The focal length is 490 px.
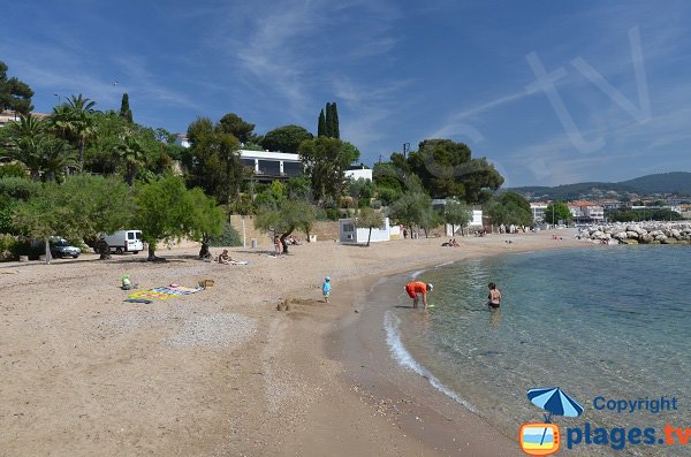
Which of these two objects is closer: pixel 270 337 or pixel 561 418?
pixel 561 418

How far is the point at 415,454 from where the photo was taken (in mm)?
7836

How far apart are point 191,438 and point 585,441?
6.76 m

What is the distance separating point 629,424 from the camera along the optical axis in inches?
370

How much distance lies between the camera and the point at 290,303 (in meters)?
21.1

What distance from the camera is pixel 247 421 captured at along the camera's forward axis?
28.1 ft

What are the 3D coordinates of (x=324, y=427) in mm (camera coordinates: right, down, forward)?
(-375, 3506, 8633)

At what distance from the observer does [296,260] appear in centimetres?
3541

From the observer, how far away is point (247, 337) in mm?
14719

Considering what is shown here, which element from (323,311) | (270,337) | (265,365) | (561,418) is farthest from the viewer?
(323,311)

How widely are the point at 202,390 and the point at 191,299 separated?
1056cm

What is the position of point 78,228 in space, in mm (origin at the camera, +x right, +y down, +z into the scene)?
(-15983, 0, 29406)

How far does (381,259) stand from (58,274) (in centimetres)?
2562

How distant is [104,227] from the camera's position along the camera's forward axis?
1188 inches

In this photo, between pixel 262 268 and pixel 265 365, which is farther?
pixel 262 268

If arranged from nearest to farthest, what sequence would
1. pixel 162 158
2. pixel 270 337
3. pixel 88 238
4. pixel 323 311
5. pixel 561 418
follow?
pixel 561 418 → pixel 270 337 → pixel 323 311 → pixel 88 238 → pixel 162 158

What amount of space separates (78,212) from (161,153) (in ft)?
111

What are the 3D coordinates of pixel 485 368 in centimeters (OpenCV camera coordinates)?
(361, 363, 1267)

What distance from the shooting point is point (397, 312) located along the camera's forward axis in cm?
2083

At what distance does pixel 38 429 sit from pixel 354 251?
38.8m

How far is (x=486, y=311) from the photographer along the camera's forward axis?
68.3 feet

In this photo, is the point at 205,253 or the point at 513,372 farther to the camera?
the point at 205,253

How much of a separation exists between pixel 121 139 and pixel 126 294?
36324 millimetres
